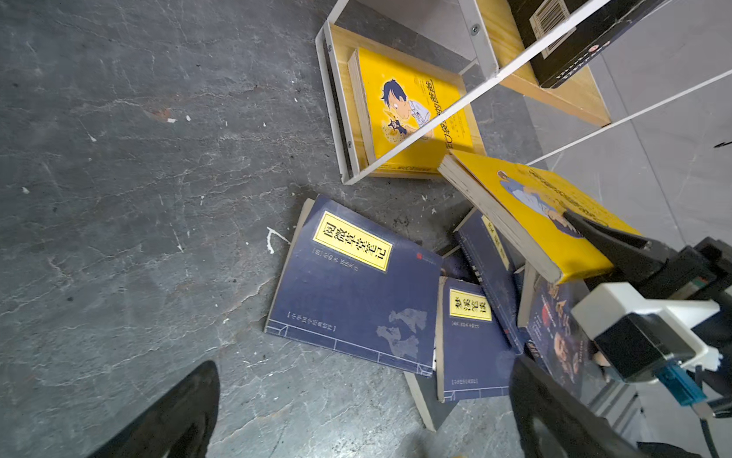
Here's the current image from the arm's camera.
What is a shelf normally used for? It is used for storing or displaying things such as books.
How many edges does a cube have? Twelve edges
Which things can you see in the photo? There are blue and yellow books, a wood and white metal shelf, black gripper parts, and a grey floor.
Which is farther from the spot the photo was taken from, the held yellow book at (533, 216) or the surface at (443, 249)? surface at (443, 249)
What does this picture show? A robot gripper holds a book above a grey floor where several other books lie in a loose pile beside a small shelf.
